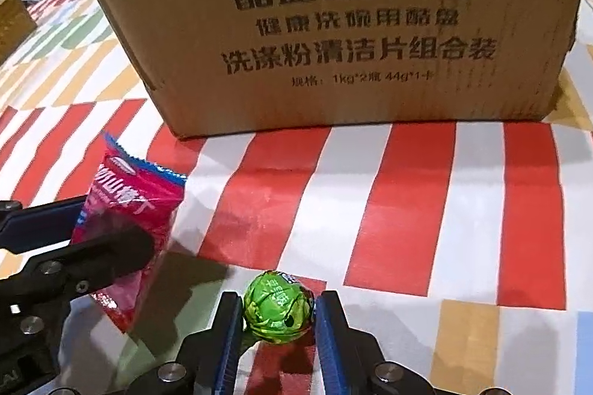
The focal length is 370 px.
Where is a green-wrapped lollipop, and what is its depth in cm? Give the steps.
Position in the image: (278, 305)
Edges: (267, 340), (287, 274)
Apparent span = √((287 − 267)² + (340 − 274)²) = 69 px
True span ≈ 2.3 cm
Depth = focal length × true span ÷ apparent span = 370 × 2.3 ÷ 69 = 12.3 cm
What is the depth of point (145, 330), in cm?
16.3
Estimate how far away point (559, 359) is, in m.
0.112
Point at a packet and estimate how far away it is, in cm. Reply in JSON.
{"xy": [138, 191], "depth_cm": 13.7}
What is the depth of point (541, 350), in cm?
11.7
